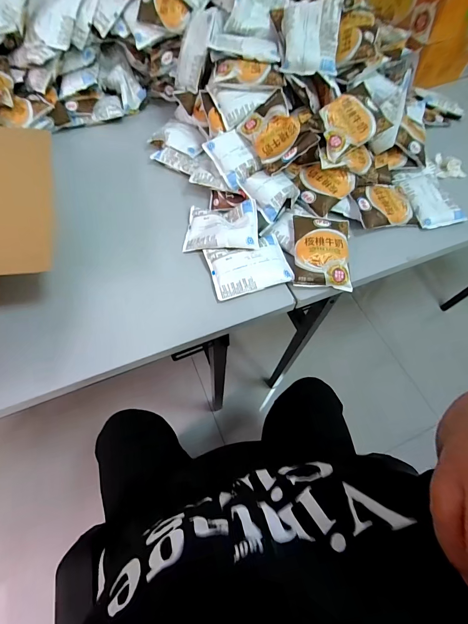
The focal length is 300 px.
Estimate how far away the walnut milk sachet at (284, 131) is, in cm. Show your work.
Edge pixels: (250, 150), (310, 110)
True span: about 12.3 cm
Span in the image = sqrt((310 - 250)^2 + (150 - 110)^2) = 72 px
Distance from the camera = focal length * true span / span in the image = 300 * 12.3 / 72 = 51.2 cm
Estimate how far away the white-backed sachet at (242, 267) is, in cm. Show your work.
Edge pixels: (211, 278), (285, 256)
True span: about 12.7 cm
Span in the image = sqrt((285 - 211)^2 + (278 - 256)^2) = 77 px
Distance from the camera = focal length * true span / span in the image = 300 * 12.7 / 77 = 49.5 cm
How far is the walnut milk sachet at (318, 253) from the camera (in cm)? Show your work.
Edge pixels: (321, 217), (321, 286)
True span: about 11.4 cm
Span in the image = 286 - 217 = 69 px
Distance from the camera = focal length * true span / span in the image = 300 * 11.4 / 69 = 49.6 cm
